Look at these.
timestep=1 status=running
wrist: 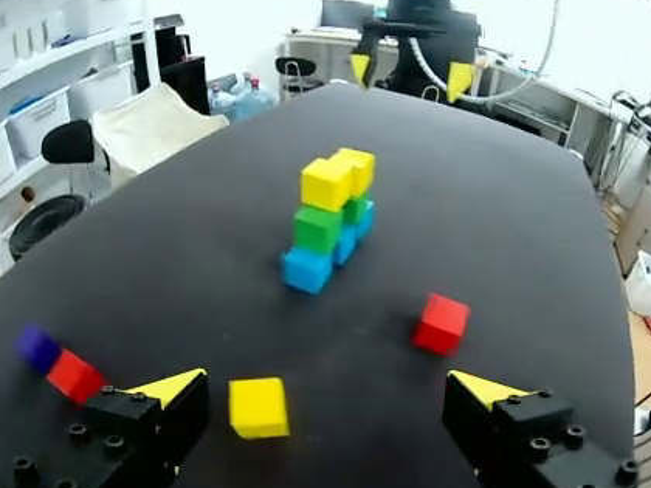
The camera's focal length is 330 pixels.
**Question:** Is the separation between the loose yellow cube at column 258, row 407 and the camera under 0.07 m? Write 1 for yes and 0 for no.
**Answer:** 0

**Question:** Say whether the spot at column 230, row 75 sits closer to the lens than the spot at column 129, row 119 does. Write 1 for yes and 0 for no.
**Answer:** 0

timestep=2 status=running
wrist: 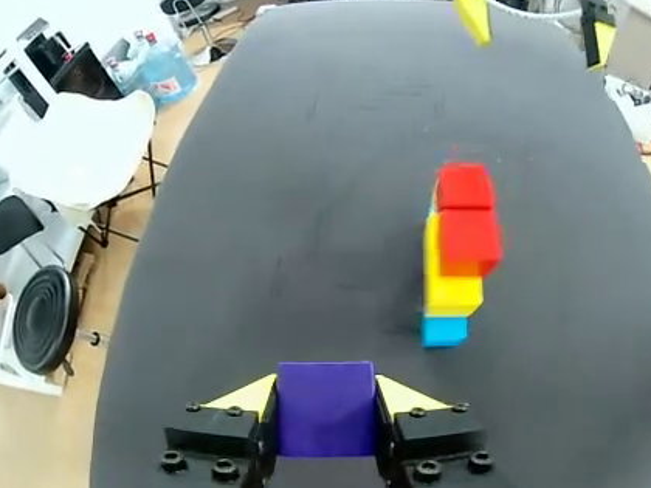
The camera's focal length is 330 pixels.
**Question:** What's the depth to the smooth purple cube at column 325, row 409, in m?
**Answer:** 0.10 m or so.

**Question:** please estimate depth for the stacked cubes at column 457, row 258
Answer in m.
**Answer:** Somewhere near 0.16 m.

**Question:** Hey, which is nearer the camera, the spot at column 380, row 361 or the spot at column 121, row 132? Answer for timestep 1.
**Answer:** the spot at column 380, row 361

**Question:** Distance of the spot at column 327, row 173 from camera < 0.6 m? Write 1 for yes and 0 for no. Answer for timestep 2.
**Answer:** 1

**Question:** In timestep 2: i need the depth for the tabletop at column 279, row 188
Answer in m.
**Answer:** I'd estimate 0.35 m.

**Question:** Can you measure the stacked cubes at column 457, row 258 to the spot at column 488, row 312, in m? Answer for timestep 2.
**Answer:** Somewhere around 0.13 m.

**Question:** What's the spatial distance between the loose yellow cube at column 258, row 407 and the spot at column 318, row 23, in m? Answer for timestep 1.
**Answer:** I'd say 3.63 m.

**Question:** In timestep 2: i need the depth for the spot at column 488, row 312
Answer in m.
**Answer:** About 0.26 m.

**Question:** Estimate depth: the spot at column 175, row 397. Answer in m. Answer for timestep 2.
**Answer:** About 0.26 m.

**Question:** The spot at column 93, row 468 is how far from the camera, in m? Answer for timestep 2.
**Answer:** Looks like 0.23 m.

